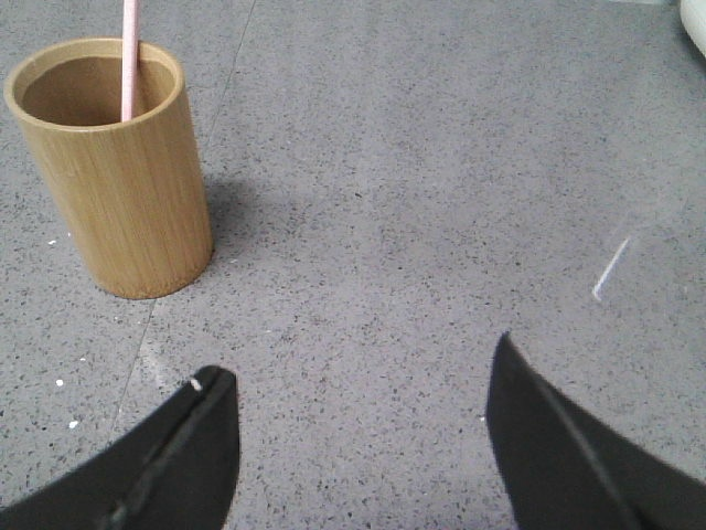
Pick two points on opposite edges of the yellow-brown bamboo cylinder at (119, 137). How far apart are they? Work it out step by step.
True size ≈ 14.9 cm
Opposite edges: (72, 41), (190, 282)
Apparent size = sqrt((190 - 72)^2 + (282 - 41)^2) = 268 px
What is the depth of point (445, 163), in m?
0.44
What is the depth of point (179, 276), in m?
0.34
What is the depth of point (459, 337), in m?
0.34
